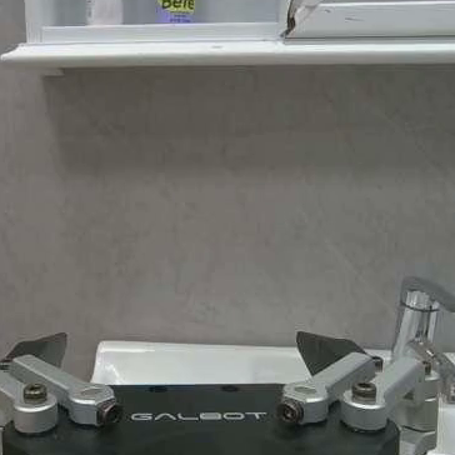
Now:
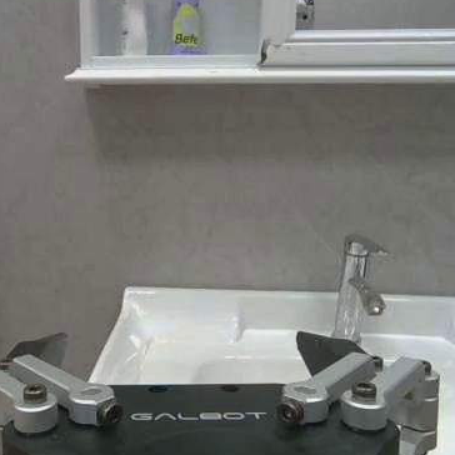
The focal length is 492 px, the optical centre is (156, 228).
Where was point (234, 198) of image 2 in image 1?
[245, 224]
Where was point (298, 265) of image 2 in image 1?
[330, 314]
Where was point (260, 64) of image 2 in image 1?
[285, 35]
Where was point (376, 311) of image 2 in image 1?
out of view
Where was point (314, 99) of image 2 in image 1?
[356, 88]
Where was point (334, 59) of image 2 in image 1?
[396, 27]
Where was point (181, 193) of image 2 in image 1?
[173, 217]
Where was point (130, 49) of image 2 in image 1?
[97, 16]
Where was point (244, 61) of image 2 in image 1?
[261, 32]
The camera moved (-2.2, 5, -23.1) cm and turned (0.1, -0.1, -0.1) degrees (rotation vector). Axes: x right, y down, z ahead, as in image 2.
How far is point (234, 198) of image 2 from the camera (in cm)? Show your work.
Match in image 1: (245, 224)
Lens distortion: small
Without the rotation = (245, 224) rotated by (-0.1, 0.1, 0.1) degrees = (246, 225)
Disparity in y = 225 - 198 = 27 px
Pixels from centre = 225 - 228 = -3 px
Depth = (focal length * move down - pixels from centre * move ahead) / disparity = (492 * 5 - (-3) * (-23.1)) / 27 = (2460 - 69.3) / 27 = 2390.7 / 27 = 88.5 cm
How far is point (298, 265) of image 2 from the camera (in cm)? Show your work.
Match in image 1: (330, 314)
Lens distortion: small
Without the rotation = (330, 314) rotated by (-0.1, 0.1, 0.1) degrees = (331, 315)
Disparity in y = 315 - 265 = 50 px
Pixels from centre = 315 - 228 = 87 px
Depth = (focal length * move down - pixels from centre * move ahead) / disparity = (492 * 5 - 87 * (-23.1)) / 50 = (2460 - (-2009.7)) / 50 = 4469.7 / 50 = 89.4 cm
